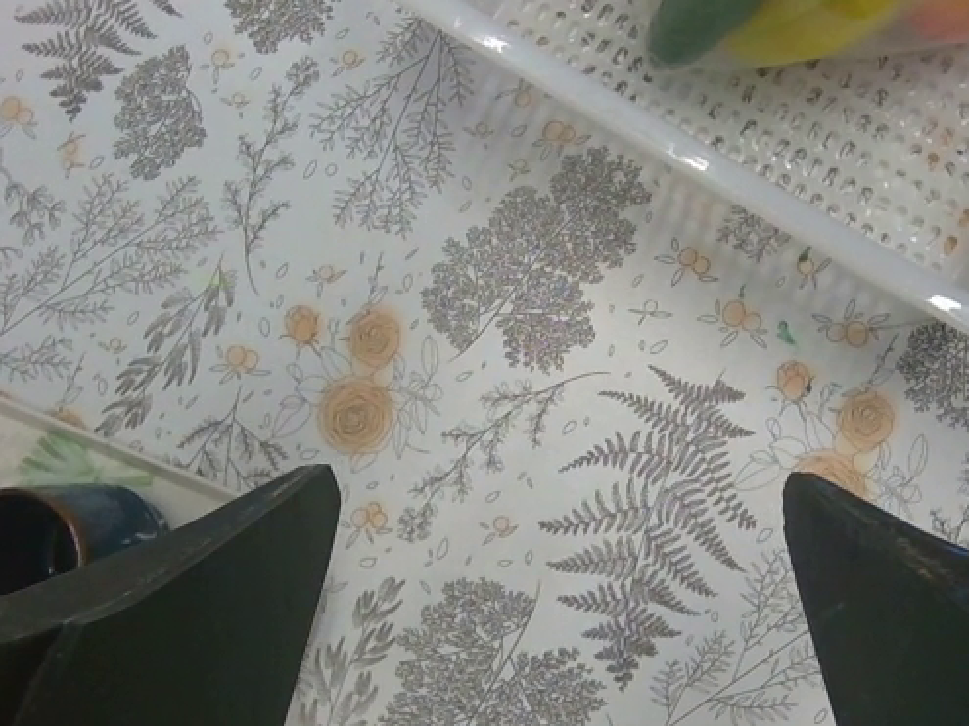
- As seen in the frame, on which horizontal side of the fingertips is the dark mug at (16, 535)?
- left
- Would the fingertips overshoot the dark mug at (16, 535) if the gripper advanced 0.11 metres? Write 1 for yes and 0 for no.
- 1
